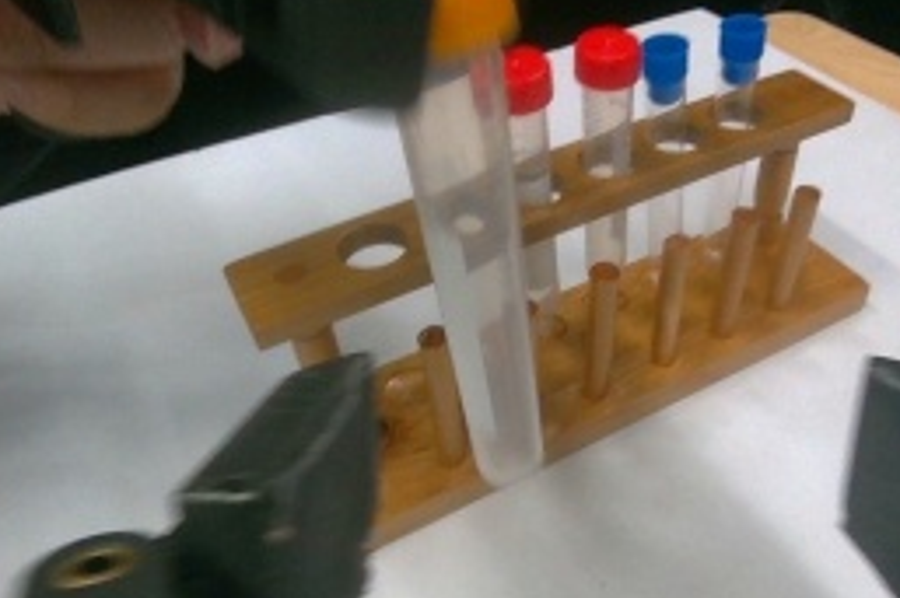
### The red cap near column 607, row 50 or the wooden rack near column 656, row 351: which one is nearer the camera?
the red cap

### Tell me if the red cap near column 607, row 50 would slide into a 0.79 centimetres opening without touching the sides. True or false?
false

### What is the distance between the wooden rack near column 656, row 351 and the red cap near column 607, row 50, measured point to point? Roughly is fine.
11 centimetres

